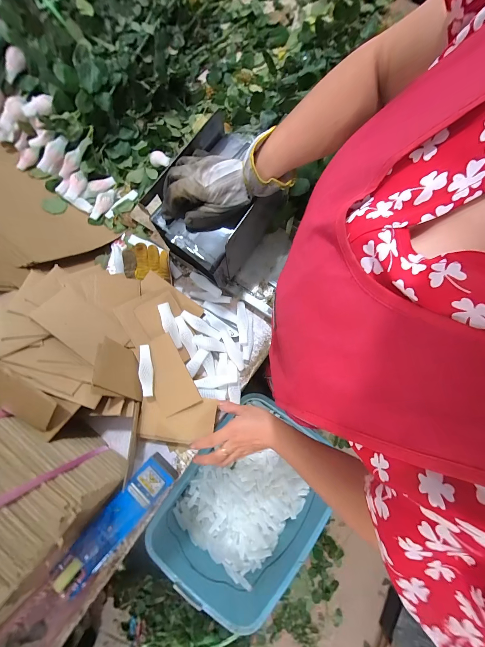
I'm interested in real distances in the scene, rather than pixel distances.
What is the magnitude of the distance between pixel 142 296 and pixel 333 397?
427 millimetres

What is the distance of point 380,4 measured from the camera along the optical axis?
2.213ft

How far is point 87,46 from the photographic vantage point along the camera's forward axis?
0.53 meters

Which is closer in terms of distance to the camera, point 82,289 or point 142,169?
point 82,289

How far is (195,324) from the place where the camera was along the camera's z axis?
51.1 cm

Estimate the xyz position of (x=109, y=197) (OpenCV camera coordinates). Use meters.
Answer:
(-0.303, -0.286, 0.584)

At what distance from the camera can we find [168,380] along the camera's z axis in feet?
1.60

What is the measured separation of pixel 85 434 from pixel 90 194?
20.47 inches

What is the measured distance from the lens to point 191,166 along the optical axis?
0.39 meters

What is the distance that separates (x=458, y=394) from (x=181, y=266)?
1.768 feet

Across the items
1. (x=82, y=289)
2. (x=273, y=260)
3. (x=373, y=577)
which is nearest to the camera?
(x=82, y=289)

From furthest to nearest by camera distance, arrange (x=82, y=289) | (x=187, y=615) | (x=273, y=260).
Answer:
(x=187, y=615)
(x=273, y=260)
(x=82, y=289)

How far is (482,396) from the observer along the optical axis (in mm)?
123

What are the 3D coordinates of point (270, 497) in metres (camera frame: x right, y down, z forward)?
(0.111, 0.685, 1.013)

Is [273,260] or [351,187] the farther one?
[273,260]

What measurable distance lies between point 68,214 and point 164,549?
1141mm

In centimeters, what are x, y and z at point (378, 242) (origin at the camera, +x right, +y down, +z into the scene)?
(8.6, -5.1, 16.3)

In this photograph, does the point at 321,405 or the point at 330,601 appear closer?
the point at 321,405

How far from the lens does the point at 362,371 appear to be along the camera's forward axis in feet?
0.56

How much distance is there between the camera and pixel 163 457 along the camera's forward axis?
1.652 feet

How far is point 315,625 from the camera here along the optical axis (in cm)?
121.5

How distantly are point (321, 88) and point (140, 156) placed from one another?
17.13 inches

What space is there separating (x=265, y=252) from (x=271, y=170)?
0.22 meters
